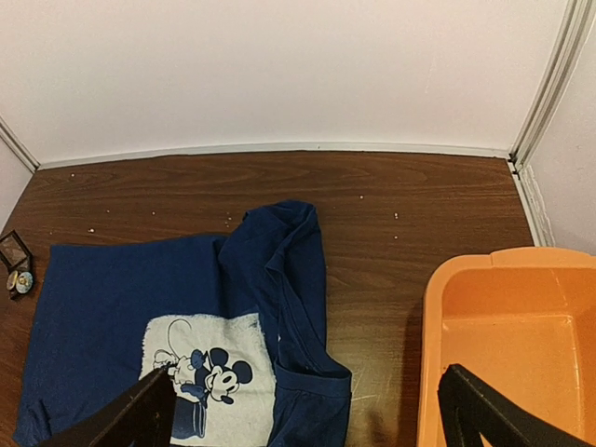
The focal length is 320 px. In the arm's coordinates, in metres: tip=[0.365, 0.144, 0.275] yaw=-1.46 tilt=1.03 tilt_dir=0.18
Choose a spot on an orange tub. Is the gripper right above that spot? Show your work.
Orange tub: pixel (509, 314)
Going straight down, the gripper lands at: (334, 406)
Offset right in the image ≈ 0.227 m
Offset up in the image ≈ 0.080 m
Image right, in the arm's axes = (cos(yaw), sin(yaw)) = (cos(-1.46), sin(-1.46)) = (0.111, -0.994)
Image up, in the arm's axes = (-sin(yaw), cos(yaw)) = (0.994, 0.111)
Move = offset right · image right + offset up · image up = 0.227 · (0.111, -0.994) + 0.080 · (0.994, 0.111) = (0.105, -0.217) m
Goal = tip + move = (0.365, 0.144) + (0.105, -0.217) = (0.470, -0.073) m
Distance to move = √(0.105² + (-0.217)²) = 0.241 m
Lined up (within 0.02 m)? 0.241 ≥ 0.02, so no
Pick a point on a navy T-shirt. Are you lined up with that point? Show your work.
Navy T-shirt: pixel (220, 311)
Going straight down, the gripper lands at: (334, 406)
Offset right in the image ≈ -0.134 m
Offset up in the image ≈ 0.115 m
Image right, in the arm's axes = (cos(yaw), sin(yaw)) = (cos(-1.46), sin(-1.46)) = (0.111, -0.994)
Image up, in the arm's axes = (-sin(yaw), cos(yaw)) = (0.994, 0.111)
Move = offset right · image right + offset up · image up = -0.134 · (0.111, -0.994) + 0.115 · (0.994, 0.111) = (0.099, 0.146) m
Goal = tip + move = (0.365, 0.144) + (0.099, 0.146) = (0.464, 0.290) m
Distance to move = √(0.099² + 0.146²) = 0.176 m
Lined up (within 0.02 m)? 0.176 ≥ 0.02, so no
